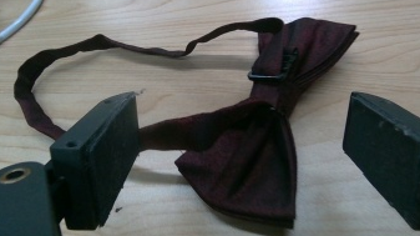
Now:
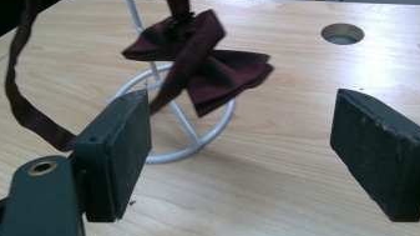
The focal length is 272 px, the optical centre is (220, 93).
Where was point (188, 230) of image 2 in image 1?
out of view
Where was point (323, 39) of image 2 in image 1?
out of view
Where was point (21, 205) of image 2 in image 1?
on the gripper
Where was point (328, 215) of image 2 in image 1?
[116, 64]
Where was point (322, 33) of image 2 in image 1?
out of view
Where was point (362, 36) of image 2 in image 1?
out of view
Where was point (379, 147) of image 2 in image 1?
on the gripper
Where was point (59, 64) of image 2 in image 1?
out of view
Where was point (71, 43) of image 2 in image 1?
out of view
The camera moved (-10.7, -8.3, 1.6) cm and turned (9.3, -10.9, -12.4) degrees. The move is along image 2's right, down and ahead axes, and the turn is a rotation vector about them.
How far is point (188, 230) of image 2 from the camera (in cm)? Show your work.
Same point in image 1: out of view, so can't triangulate
Depth ≈ 19.1 cm
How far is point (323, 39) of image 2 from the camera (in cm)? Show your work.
Same point in image 1: out of view, so can't triangulate
Depth ≈ 32.8 cm
